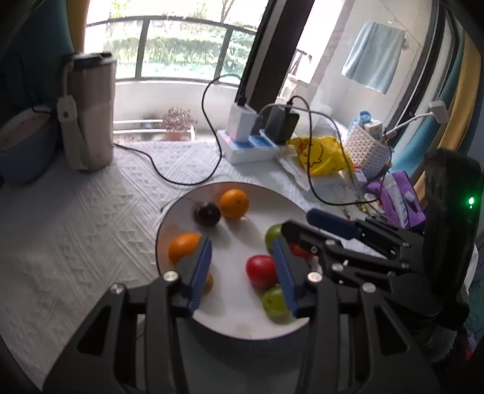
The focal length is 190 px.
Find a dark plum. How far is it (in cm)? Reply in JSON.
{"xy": [207, 214], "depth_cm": 18.5}
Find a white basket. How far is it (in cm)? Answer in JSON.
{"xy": [366, 150], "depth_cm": 32.9}
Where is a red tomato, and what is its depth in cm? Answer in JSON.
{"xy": [261, 270], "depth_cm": 14.8}
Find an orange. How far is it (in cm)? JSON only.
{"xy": [234, 204], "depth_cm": 19.6}
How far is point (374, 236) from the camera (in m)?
0.137
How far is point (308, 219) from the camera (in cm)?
17.8
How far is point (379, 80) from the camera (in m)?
0.910
